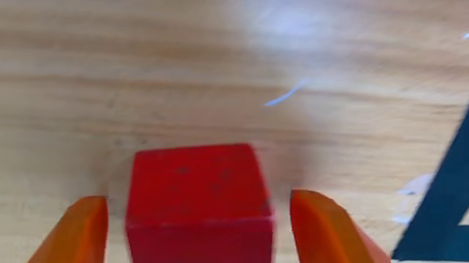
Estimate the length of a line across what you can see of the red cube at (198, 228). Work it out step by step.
Actual span ~ 3.9 cm
Edge pixels: (127, 234), (273, 223)
Apparent span = sqrt((273 - 127)**2 + (234 - 223)**2) = 146 px
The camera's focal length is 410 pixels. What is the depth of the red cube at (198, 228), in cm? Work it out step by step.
Depth = focal length * actual span / apparent span = 410 * 3.9 / 146 = 11.0 cm
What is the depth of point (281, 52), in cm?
12.0
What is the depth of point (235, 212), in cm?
11.0
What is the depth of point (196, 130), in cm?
13.5
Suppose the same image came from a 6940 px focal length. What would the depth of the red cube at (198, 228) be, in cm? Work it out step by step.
Depth = focal length * actual span / apparent span = 6940 * 3.9 / 146 = 185.4 cm
